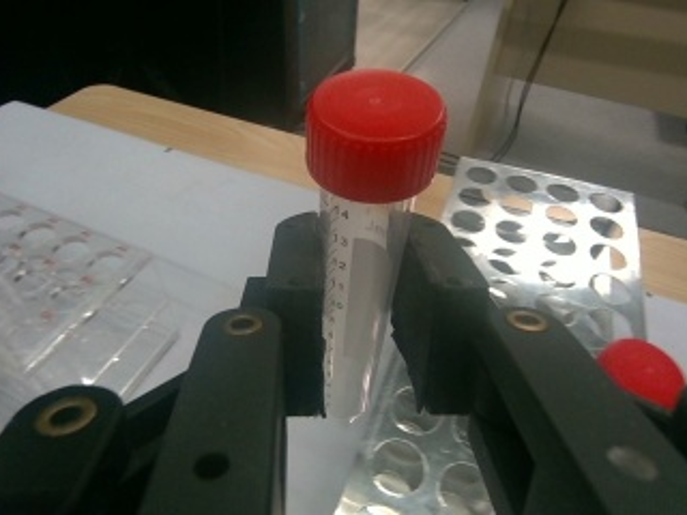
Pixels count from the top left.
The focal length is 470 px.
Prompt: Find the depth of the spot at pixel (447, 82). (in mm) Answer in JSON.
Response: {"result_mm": 2178}

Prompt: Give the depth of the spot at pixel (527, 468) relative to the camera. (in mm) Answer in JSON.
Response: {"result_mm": 69}

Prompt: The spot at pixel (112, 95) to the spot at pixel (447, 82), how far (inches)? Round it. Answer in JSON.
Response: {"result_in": 75}

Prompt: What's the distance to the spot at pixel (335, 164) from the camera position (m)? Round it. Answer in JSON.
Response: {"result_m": 0.06}

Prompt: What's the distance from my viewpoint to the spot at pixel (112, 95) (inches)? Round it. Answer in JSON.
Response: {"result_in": 21}

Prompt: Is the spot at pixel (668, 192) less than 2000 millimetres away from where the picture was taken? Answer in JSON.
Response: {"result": true}

